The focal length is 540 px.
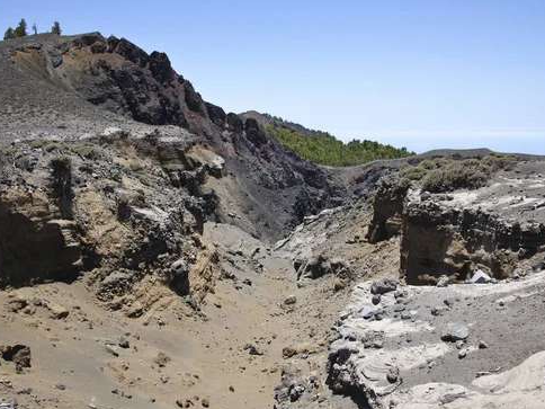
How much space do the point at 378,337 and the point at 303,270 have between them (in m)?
19.3

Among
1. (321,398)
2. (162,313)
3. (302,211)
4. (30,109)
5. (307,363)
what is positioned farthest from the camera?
(302,211)

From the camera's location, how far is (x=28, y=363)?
10.2m

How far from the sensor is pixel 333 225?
34.5 m

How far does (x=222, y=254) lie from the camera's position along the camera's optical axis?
26714 mm

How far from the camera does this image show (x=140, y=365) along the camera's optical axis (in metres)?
12.8

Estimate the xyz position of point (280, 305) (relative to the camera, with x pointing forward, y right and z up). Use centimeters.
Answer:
(2209, 35, -411)

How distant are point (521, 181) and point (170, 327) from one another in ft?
40.4

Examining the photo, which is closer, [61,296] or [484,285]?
[484,285]

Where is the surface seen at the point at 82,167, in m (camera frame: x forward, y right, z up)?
(16.96, -5.84, 1.15)

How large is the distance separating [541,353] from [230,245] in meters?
27.4

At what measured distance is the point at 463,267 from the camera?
14.9 meters

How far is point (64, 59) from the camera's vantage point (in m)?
49.3

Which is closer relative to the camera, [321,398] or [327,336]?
[321,398]

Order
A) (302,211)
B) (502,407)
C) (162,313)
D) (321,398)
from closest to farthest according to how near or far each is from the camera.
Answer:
(502,407)
(321,398)
(162,313)
(302,211)

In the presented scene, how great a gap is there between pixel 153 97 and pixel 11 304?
40.1 m

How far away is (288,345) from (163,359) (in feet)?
12.6

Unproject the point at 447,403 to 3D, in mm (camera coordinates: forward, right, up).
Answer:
(6412, 2079, -2367)

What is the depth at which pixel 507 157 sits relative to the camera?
22.5m

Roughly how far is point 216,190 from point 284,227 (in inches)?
361

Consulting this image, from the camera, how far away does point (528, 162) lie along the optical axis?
22517 millimetres

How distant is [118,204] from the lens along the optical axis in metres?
16.6

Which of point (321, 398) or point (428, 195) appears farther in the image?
point (428, 195)
